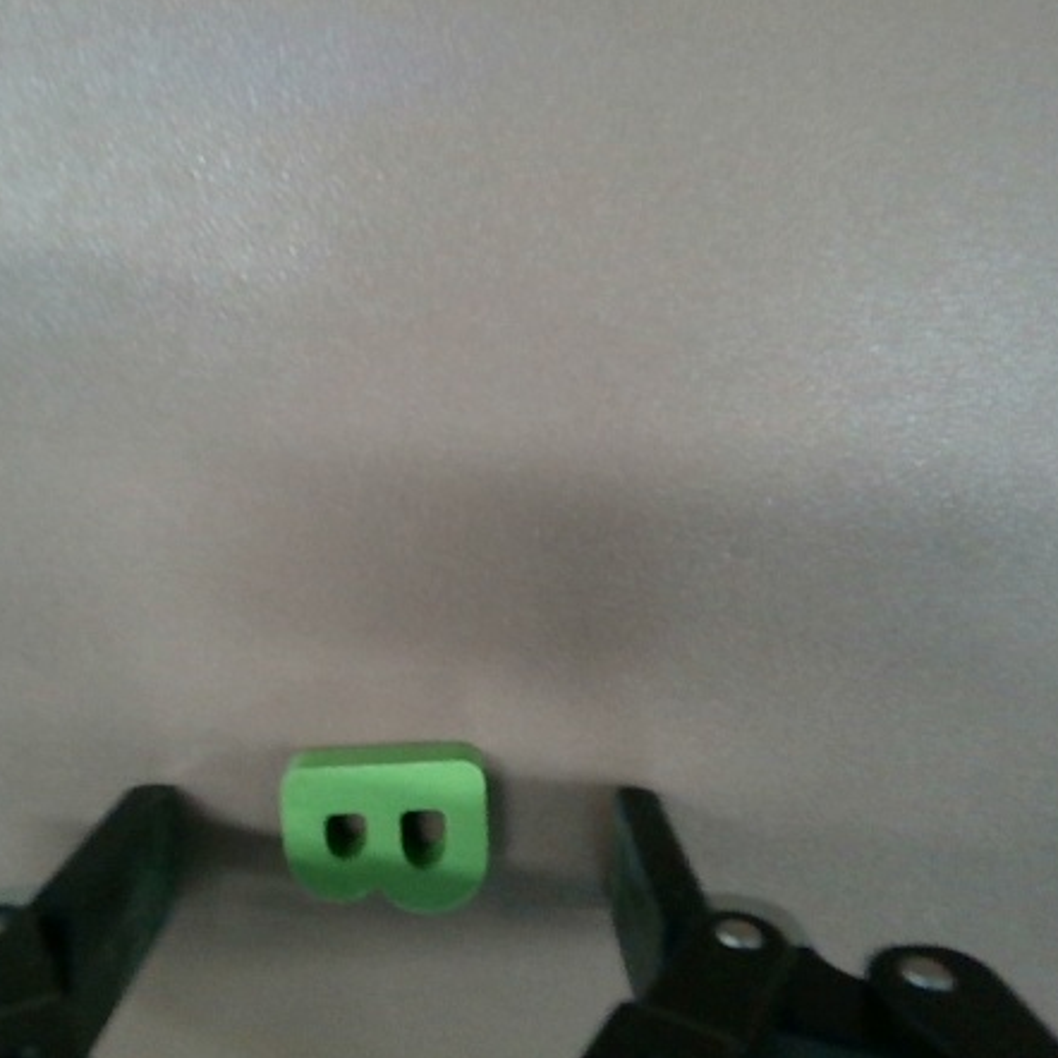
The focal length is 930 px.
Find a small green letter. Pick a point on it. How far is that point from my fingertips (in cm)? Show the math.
Where the fingertips would meet: pixel (392, 849), depth ≈ 16.4 cm
Small green letter: pixel (386, 817), depth ≈ 13.9 cm
Forward = object depth - fingertip depth = 13.9 - 16.4 = -2.5 cm
Right of the fingertips ≈ 0.1 cm
Down from the fingertips ≈ -1.5 cm
Distance = sqrt(forward^2 + right^2 + down^2) = sqrt((-2.5)^2 + 0.1^2 + (-1.5)^2) = 2.9 cm
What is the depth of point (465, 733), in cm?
14.7
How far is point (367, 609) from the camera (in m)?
0.143
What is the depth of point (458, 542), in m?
0.142
